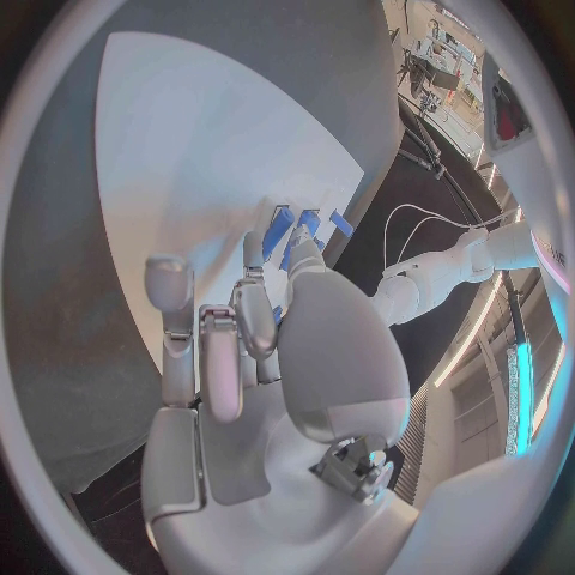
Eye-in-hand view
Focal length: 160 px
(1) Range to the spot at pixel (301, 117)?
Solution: 100 mm
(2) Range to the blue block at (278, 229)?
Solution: 140 mm
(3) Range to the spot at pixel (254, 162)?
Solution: 97 mm
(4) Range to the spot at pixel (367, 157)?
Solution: 257 mm
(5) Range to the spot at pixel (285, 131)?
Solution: 99 mm
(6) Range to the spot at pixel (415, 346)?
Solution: 783 mm
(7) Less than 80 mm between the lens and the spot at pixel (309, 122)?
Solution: no
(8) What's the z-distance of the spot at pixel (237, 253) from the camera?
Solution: 142 mm
